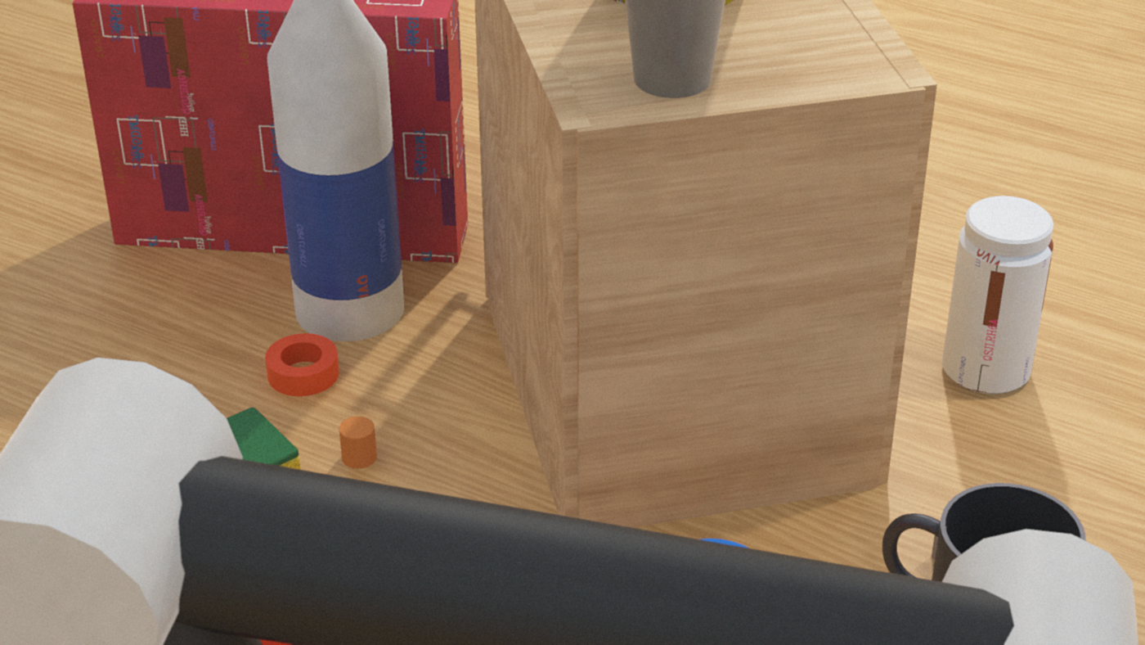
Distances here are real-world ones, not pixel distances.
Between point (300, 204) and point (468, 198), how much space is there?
0.862 feet

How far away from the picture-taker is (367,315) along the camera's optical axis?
1.505 meters

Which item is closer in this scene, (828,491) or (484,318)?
(828,491)

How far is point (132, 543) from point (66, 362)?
89.9 cm

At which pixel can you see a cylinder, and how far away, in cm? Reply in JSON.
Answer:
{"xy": [357, 442], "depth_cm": 137.5}

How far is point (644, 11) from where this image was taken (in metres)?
1.135

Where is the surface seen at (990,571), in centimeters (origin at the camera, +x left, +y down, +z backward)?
(-16.9, 10.1, -77.1)

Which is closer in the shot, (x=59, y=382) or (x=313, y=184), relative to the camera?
(x=59, y=382)

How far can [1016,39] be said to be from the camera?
1918 mm

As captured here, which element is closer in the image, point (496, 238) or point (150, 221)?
point (496, 238)

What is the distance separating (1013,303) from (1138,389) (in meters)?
0.142

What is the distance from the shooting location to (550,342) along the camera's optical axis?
1285mm

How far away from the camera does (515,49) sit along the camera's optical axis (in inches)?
49.54

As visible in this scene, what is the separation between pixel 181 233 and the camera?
1612 millimetres

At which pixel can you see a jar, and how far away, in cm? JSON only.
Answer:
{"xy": [998, 295], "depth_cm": 139.7}

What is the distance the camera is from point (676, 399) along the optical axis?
1.279 m

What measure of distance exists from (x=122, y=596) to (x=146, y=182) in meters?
0.998

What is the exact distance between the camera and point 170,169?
5.164 ft

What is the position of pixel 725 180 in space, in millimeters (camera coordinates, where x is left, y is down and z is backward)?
(-95, -88, -1183)
